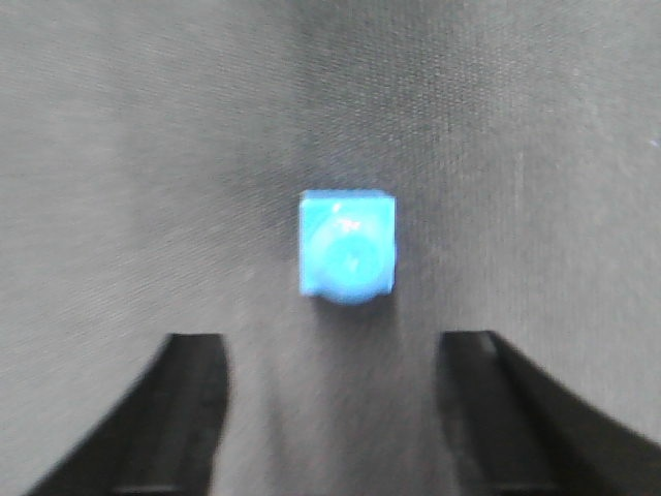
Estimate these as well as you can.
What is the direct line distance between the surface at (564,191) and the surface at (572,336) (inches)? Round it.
2 inches.
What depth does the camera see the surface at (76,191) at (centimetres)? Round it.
20 centimetres.
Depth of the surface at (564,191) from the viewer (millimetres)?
197 millimetres.
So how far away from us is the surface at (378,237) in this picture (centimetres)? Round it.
17 centimetres.
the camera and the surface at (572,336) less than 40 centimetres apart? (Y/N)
Y.
